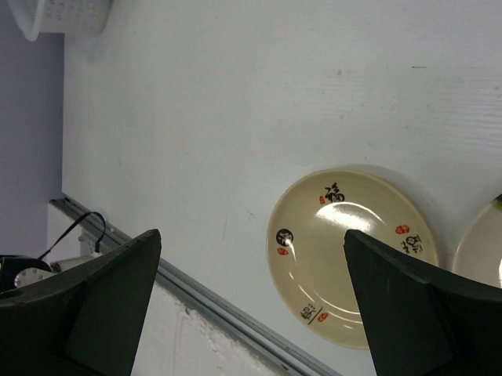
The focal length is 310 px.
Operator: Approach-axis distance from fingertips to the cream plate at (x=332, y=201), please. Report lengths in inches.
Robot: About 3.6 inches, forward only.
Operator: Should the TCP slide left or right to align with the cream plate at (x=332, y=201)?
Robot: Looks like right.
